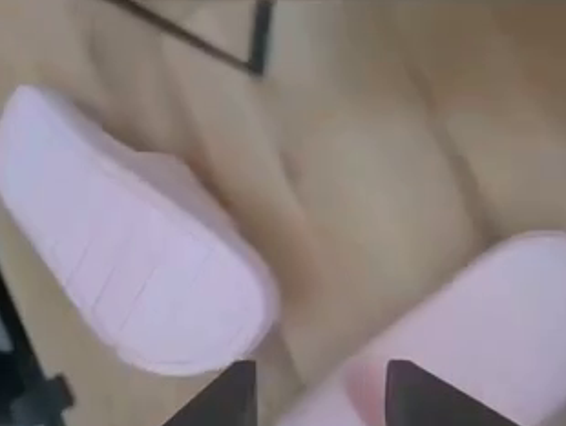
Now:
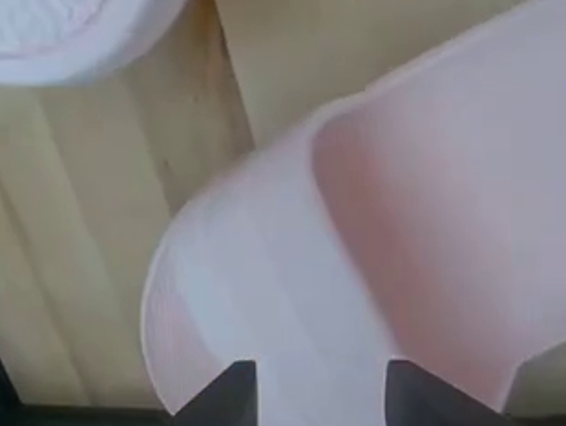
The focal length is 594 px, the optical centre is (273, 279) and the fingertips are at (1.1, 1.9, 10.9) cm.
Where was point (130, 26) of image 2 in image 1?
[243, 347]
